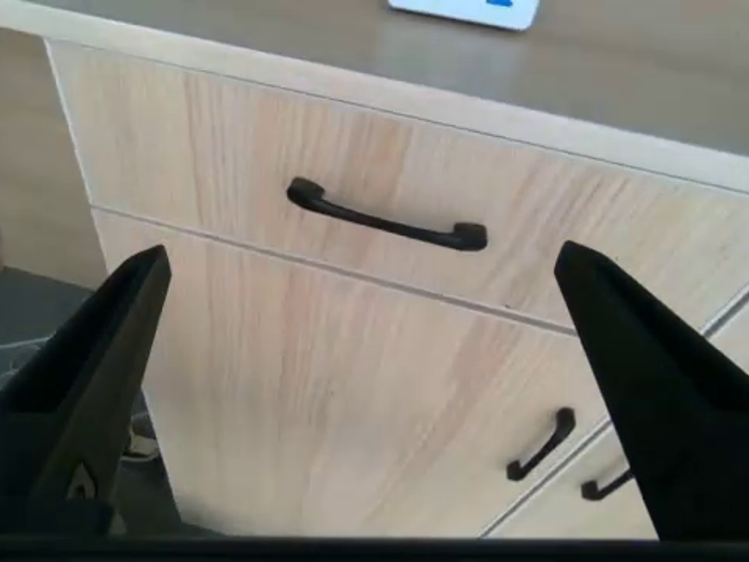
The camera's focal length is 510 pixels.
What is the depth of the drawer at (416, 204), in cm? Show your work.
True span: about 46.3 cm
Opposite edges: (74, 127), (748, 280)
Span in the image = sqrt((748 - 74)^2 + (280 - 127)^2) = 691 px
Distance from the camera = focal length * true span / span in the image = 510 * 46.3 / 691 = 34.2 cm
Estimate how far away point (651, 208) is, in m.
0.306
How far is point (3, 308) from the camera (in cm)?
117.5
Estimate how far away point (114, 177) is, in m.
0.371
